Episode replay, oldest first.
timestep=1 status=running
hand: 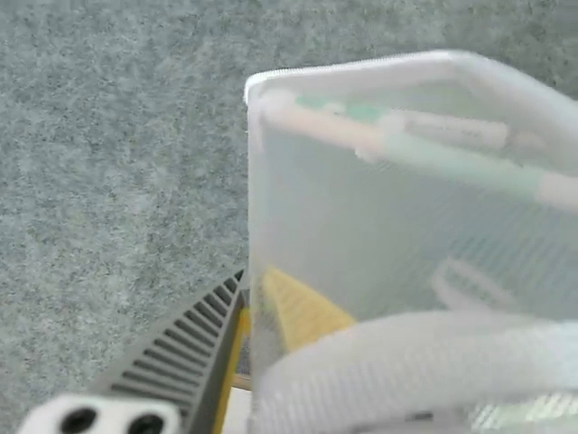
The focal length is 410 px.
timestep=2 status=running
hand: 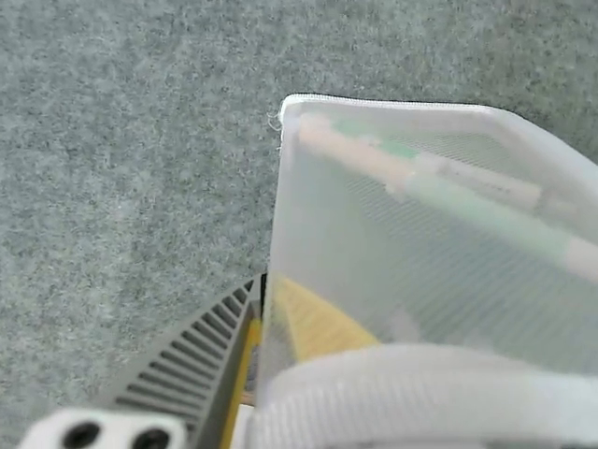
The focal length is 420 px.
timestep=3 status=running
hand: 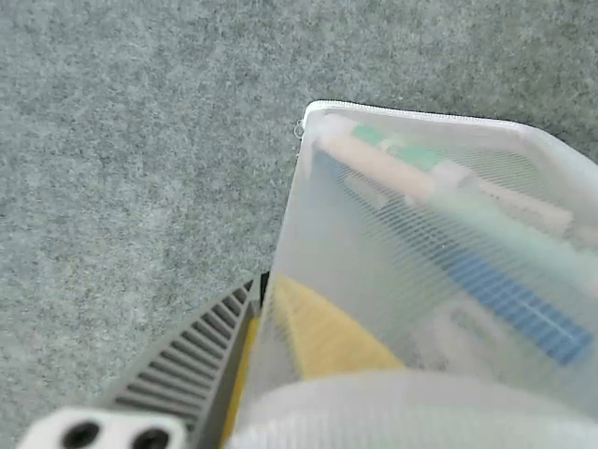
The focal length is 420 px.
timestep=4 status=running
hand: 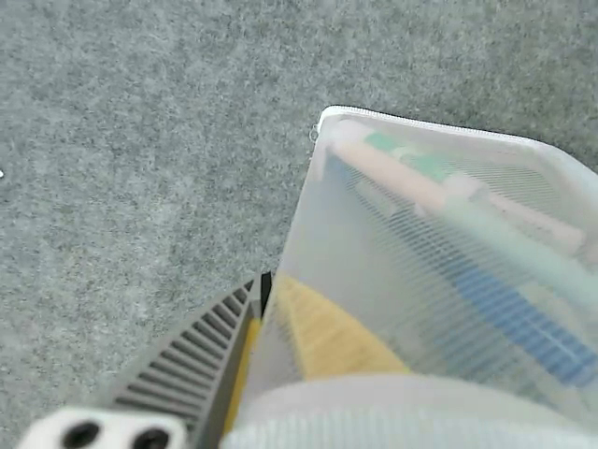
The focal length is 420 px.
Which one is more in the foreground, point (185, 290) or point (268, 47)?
point (268, 47)
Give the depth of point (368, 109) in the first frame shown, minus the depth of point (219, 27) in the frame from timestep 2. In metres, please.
-0.037 metres
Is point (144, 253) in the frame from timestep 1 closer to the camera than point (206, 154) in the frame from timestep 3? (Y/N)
N
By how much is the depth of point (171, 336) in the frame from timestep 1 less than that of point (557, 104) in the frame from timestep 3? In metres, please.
0.163 metres
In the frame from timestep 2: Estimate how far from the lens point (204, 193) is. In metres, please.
0.241 metres
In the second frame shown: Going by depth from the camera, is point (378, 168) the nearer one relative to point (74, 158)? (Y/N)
Y
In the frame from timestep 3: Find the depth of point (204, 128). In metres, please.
0.208 metres
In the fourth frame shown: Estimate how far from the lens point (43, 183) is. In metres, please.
0.216 metres
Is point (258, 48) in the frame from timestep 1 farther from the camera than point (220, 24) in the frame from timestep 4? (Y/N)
Y
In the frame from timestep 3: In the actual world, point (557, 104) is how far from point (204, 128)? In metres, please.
0.195 metres
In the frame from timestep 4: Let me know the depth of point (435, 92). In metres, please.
0.237 metres
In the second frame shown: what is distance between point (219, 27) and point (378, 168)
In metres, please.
0.122 metres
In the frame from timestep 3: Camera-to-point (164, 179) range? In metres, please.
0.218 metres
